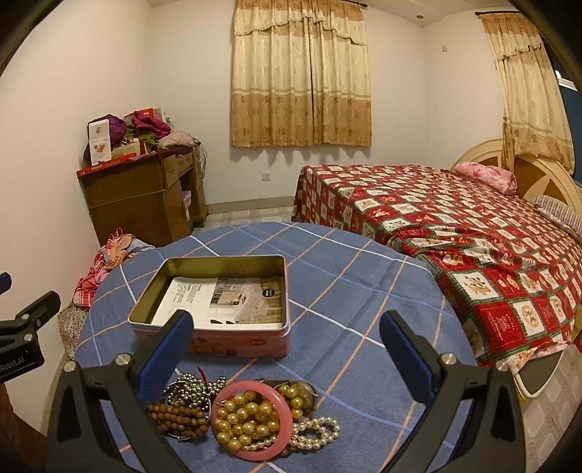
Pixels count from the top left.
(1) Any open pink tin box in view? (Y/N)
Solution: Y
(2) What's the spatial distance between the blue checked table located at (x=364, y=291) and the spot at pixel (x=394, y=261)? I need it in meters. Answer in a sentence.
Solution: Measured point to point, the blue checked table located at (x=364, y=291) and the spot at pixel (x=394, y=261) are 0.100 m apart.
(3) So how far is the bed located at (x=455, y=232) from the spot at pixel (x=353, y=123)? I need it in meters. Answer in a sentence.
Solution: The distance of the bed located at (x=455, y=232) from the spot at pixel (x=353, y=123) is about 2.059 m.
